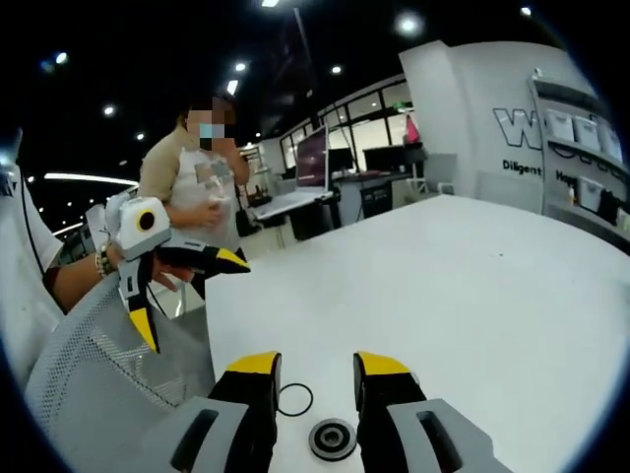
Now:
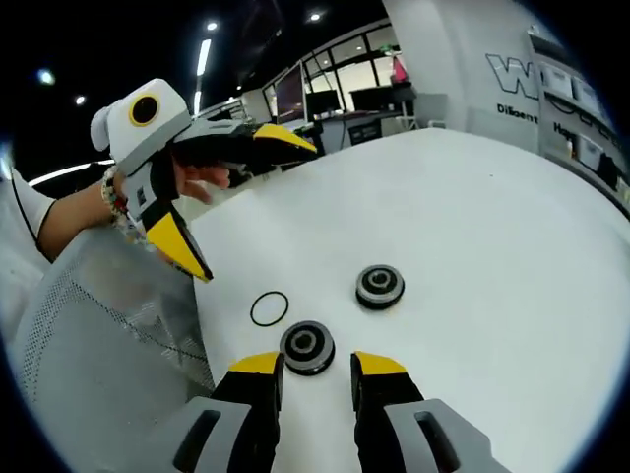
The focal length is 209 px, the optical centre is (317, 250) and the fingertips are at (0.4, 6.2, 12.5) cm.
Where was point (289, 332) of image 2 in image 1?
[318, 427]
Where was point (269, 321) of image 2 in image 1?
[294, 412]
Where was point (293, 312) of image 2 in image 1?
[318, 406]
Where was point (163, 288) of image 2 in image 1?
[181, 359]
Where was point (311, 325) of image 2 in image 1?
[338, 423]
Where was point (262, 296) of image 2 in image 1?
[286, 386]
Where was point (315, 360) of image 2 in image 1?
[341, 451]
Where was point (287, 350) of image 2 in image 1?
[316, 442]
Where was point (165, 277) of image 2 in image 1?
[185, 348]
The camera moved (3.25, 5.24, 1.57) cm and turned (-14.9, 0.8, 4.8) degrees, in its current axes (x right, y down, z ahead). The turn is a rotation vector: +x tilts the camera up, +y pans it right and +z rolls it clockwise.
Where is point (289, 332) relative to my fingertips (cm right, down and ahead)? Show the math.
In image 1: (318, 427)
Lens distortion: too large to triangulate
Estimated depth ≈ 15.6 cm
Right of the camera ≈ -2.2 cm
Down from the camera ≈ 6.5 cm
Offset = (right, down, depth) − fingertips = (-2.2, 6.5, 15.6) − (0.4, 6.2, 12.5) = (-2.6, 0.3, 3.1) cm
Between the fingers? no
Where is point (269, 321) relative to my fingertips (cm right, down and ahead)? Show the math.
In image 1: (294, 412)
Lens distortion: noticeable, but triangulation still works here
Corrected for the turn = (294, 412) rotated by (14.9, -0.8, -4.8) degrees = (304, 340)
Disparity in x = 304 − 269 = 35 px
Pixels from centre = 304 − 317 = -13 px
Depth = (focal length × move right − pixels from centre × move ahead) ÷ disparity = (209 × 3.25 − (-13) × 1.57) ÷ 35 = (679.25 − (-20.41)) ÷ 35 = 699.66 ÷ 35 = 20.0 cm
Right of the camera ≈ -4.9 cm
Down from the camera ≈ 7.3 cm
Offset = (right, down, depth) − fingertips = (-4.9, 7.3, 20.0) − (0.4, 6.2, 12.5) = (-5.3, 1.1, 7.5) cm
Between the fingers? no
